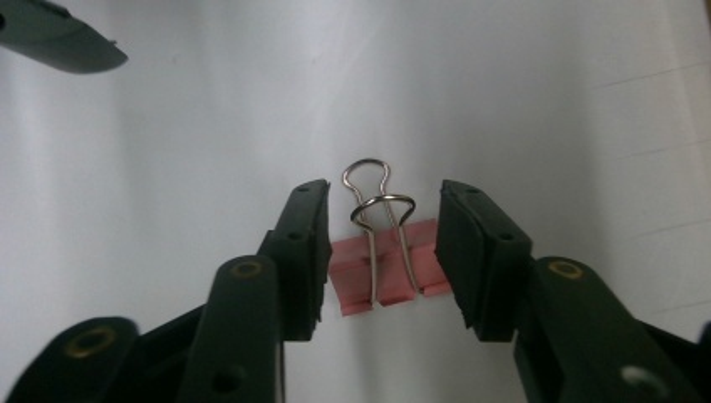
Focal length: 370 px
> Measure how far the pink binder clip at x=381, y=267 and point x=106, y=272 are from each other. Answer in mm. Tell me briefly.
Roughly 108 millimeters.
> What's the depth to the pink binder clip at x=381, y=267? Answer in mm. Tell me briefly.
I'd estimate 135 millimeters.
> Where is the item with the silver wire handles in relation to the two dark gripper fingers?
Between the two fingers
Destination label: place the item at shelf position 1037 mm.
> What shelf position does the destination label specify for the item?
The label specifies a shelf position of 1037 mm.
> Need the farther of point x=465, y=256 and point x=601, y=99 from the camera. Tell me briefly.
Point x=601, y=99, by depth.
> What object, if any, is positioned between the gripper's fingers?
A pink binder clip
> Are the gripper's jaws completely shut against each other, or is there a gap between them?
There is a gap between the gripper's jaws.
